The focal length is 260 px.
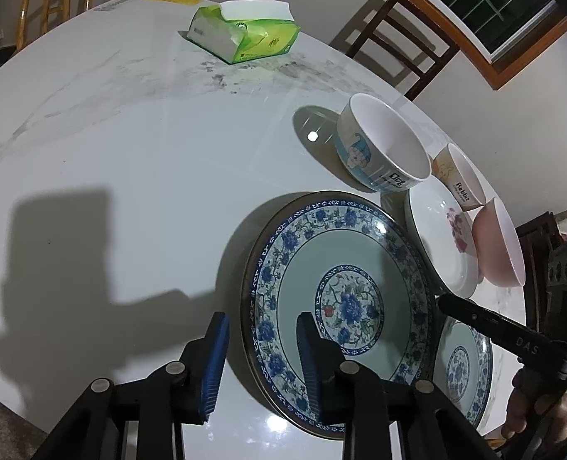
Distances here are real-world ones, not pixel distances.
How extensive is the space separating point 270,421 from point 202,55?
0.392 metres

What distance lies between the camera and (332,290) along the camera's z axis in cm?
19.1

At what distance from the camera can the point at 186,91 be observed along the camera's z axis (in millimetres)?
224

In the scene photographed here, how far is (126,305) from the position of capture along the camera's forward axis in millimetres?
130

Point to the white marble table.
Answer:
[100,138]

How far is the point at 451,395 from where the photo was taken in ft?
0.688

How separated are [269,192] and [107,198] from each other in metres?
0.128

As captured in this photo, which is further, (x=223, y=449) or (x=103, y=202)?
(x=103, y=202)

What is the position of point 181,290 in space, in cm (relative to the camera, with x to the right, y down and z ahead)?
(-6.5, 3.8, 15.0)

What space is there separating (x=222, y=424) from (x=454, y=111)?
4.903 feet

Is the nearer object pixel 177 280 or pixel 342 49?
pixel 177 280

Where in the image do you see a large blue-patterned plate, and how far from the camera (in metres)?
(332,304), 0.187 metres

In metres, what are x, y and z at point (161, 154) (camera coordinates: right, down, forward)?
(-0.096, -0.062, 0.183)

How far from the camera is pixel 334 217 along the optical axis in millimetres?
212

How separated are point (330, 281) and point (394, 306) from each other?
77 millimetres

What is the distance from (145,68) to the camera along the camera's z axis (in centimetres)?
21.8

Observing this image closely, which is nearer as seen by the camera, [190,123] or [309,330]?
[309,330]

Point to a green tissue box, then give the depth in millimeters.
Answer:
(245,35), 242 millimeters

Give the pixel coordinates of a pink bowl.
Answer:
(499, 242)

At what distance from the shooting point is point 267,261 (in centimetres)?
16.5

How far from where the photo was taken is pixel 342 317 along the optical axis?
18.6 centimetres
